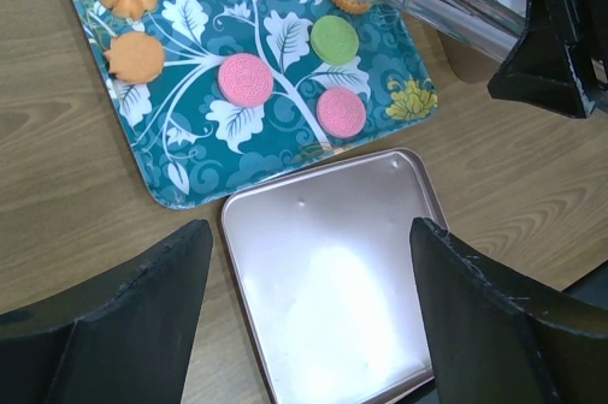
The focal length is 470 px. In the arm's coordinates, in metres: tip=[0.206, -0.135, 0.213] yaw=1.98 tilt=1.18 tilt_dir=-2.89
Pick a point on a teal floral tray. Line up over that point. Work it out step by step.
Teal floral tray: pixel (253, 1)
Going straight down, the gripper lands at: (212, 273)
Error right in the picture ≈ 0.022 m
Error up in the picture ≈ 0.225 m
Picture right, in the arm's axes = (cos(yaw), sin(yaw)) = (cos(1.98), sin(1.98)) = (-0.398, 0.917)
Picture up, in the arm's axes = (-sin(yaw), cos(yaw)) = (-0.917, -0.398)
Move = error right * picture right + error up * picture up = 0.022 * (-0.398, 0.917) + 0.225 * (-0.917, -0.398) = (-0.215, -0.069) m
Goal = tip + move = (0.206, -0.135) + (-0.215, -0.069) = (-0.009, -0.204) m
Distance to move = sqrt((-0.215)^2 + (-0.069)^2) = 0.226 m
Lined up before the move (within 0.02 m)? 0.226 >= 0.02, so no
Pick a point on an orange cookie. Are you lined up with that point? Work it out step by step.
Orange cookie: pixel (135, 55)
Going straight down, the gripper lands at: (212, 273)
Error right in the picture ≈ -0.066 m
Error up in the picture ≈ 0.150 m
Picture right, in the arm's axes = (cos(yaw), sin(yaw)) = (cos(1.98), sin(1.98)) = (-0.398, 0.917)
Picture up, in the arm's axes = (-sin(yaw), cos(yaw)) = (-0.917, -0.398)
Move = error right * picture right + error up * picture up = -0.066 * (-0.398, 0.917) + 0.150 * (-0.917, -0.398) = (-0.111, -0.120) m
Goal = tip + move = (0.206, -0.135) + (-0.111, -0.120) = (0.095, -0.255) m
Distance to move = sqrt((-0.111)^2 + (-0.120)^2) = 0.163 m
Lined up (within 0.02 m)? 0.163 >= 0.02, so no
